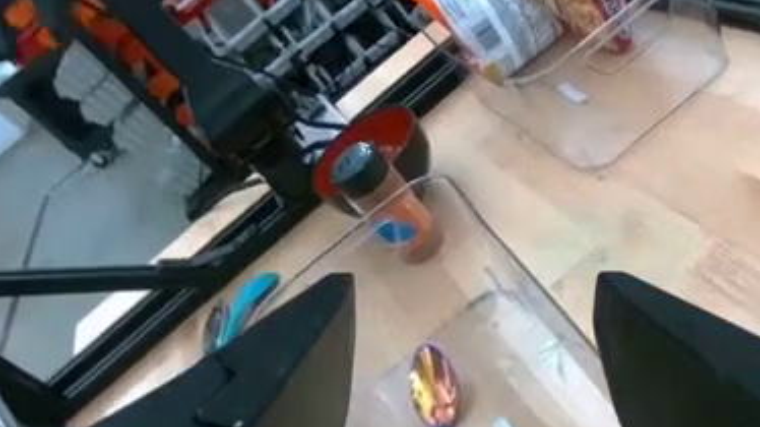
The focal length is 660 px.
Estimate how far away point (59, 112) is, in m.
3.935
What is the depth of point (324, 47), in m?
2.264
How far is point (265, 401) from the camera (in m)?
0.063
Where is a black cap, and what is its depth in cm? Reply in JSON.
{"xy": [358, 171], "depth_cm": 49.7}
